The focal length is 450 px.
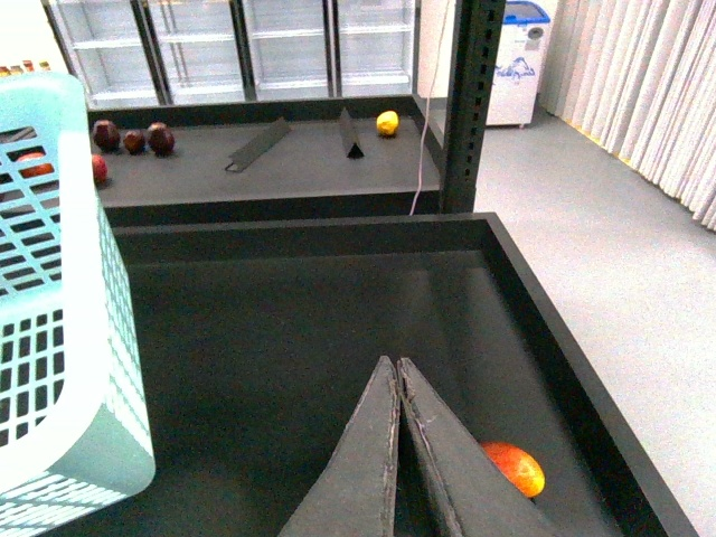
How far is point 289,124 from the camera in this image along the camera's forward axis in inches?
58.56

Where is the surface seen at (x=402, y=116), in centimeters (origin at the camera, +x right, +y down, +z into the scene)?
(14.9, -53.3, 150.9)

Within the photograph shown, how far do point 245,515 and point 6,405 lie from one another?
0.819ft

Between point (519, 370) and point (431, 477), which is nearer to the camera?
point (431, 477)

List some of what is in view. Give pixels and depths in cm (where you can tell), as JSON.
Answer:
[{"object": "black post", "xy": [469, 101], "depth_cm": 72.2}, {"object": "fruit shelf", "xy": [258, 168], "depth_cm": 120.1}, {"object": "basket", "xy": [67, 370]}, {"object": "orange-red fruit", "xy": [515, 468], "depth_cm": 44.9}]

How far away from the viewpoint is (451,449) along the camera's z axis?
7.0 centimetres

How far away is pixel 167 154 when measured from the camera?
130.9 cm

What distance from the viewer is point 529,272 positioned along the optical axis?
0.712 m

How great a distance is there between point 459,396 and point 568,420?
13.5 centimetres

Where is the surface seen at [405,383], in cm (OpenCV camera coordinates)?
(0.9, 2.2, 8.8)

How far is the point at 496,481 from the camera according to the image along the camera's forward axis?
0.064 metres

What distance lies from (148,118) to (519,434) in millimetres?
1483

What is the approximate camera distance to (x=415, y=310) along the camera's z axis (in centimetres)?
73.1

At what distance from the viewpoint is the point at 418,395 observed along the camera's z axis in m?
0.084

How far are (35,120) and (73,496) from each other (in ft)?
0.797

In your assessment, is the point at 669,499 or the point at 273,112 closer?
the point at 669,499

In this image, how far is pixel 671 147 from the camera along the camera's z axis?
7.959 ft

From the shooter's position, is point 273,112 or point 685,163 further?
point 685,163
